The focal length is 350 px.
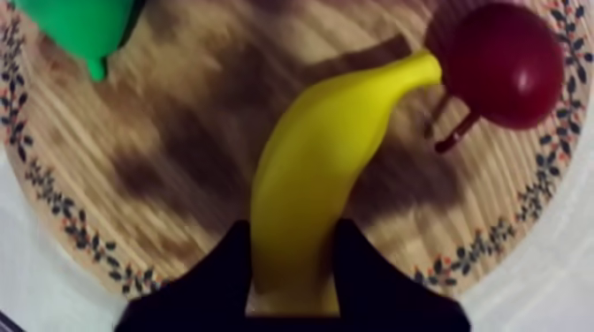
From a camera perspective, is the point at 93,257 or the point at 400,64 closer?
the point at 400,64

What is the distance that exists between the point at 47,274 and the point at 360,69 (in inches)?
9.21

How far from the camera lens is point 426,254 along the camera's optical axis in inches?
6.21

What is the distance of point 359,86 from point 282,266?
0.230ft

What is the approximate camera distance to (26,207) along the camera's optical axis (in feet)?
0.52

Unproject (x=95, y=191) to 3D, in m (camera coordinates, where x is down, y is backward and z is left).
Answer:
(0.012, -0.148, 0.106)

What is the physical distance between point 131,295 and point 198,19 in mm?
149

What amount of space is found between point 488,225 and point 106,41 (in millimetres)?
186

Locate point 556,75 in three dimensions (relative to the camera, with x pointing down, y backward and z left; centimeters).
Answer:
(-3.2, -9.4, -8.7)

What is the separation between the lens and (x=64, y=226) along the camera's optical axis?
0.15 meters

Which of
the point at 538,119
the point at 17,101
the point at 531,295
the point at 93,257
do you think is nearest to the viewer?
the point at 538,119

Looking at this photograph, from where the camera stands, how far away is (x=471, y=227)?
5.95 inches

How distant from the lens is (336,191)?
0.12m

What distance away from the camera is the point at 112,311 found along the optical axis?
7.36 inches

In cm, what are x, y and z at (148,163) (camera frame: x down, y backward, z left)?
(-0.1, -14.6, 7.2)

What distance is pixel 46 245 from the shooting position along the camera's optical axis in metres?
0.17

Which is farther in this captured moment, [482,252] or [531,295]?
[531,295]

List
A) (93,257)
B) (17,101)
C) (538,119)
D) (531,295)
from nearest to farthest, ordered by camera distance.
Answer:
(538,119)
(17,101)
(93,257)
(531,295)

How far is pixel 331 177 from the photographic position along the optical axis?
0.12m

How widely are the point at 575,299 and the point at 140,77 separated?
32.2cm

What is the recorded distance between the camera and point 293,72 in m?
0.13

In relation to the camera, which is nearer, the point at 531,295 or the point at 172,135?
the point at 172,135

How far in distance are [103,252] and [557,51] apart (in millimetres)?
226
